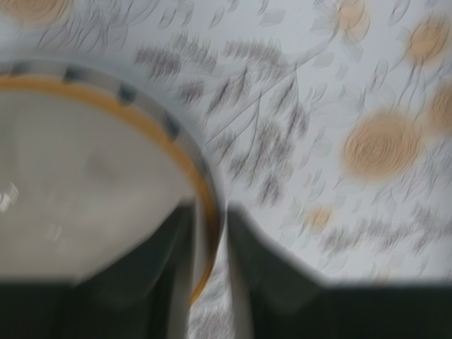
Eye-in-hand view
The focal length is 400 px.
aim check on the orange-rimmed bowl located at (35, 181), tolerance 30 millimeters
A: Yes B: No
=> B
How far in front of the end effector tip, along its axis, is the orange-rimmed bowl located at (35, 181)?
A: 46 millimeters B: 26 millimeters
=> B
